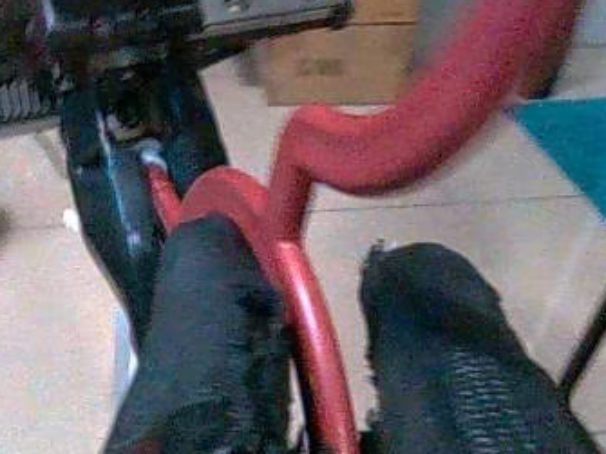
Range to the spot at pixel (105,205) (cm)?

15.9

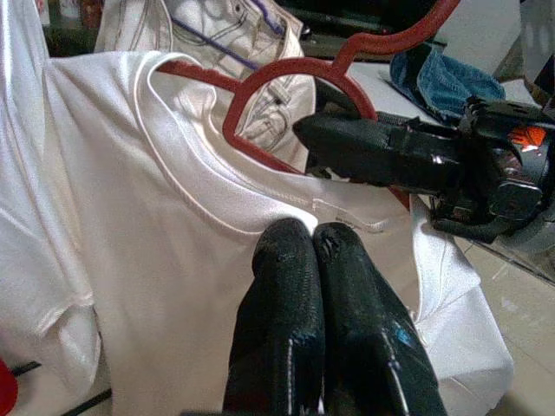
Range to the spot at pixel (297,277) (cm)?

6.7

